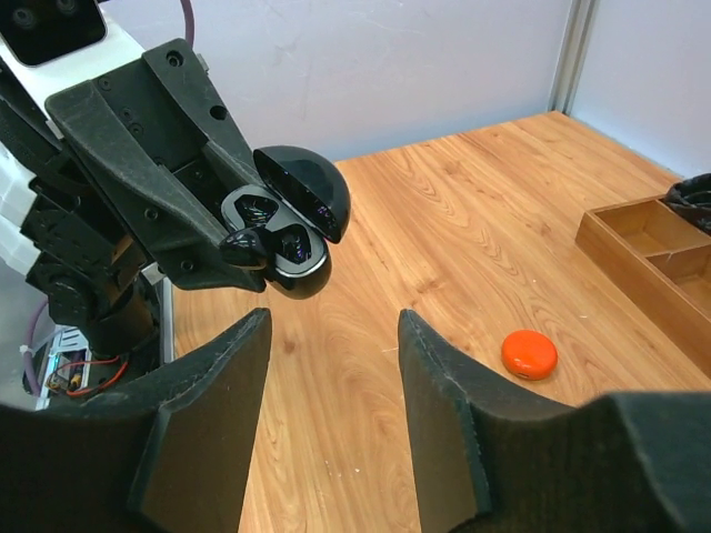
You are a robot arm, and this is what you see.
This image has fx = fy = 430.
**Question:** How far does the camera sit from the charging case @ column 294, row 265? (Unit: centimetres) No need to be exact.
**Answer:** approximately 14 centimetres

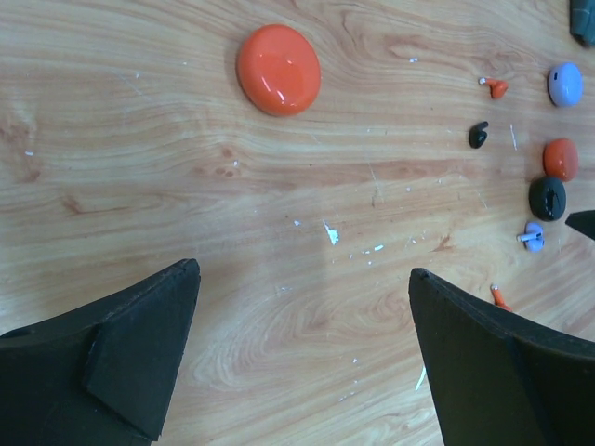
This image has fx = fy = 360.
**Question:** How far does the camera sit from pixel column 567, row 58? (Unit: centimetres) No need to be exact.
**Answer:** approximately 44 centimetres

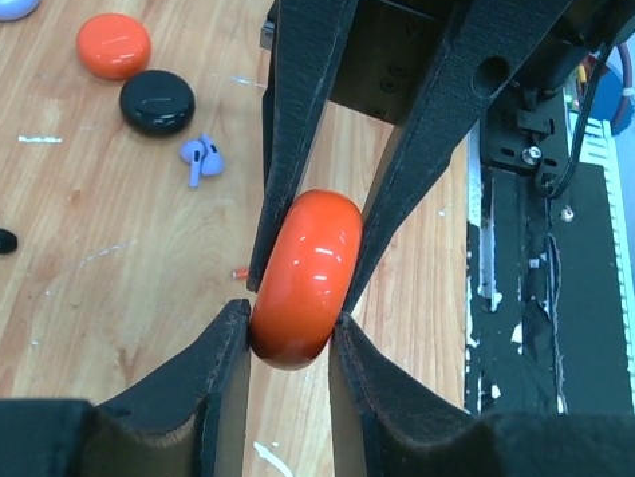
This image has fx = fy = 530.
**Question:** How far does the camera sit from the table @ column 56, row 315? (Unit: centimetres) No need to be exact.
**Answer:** approximately 29 centimetres

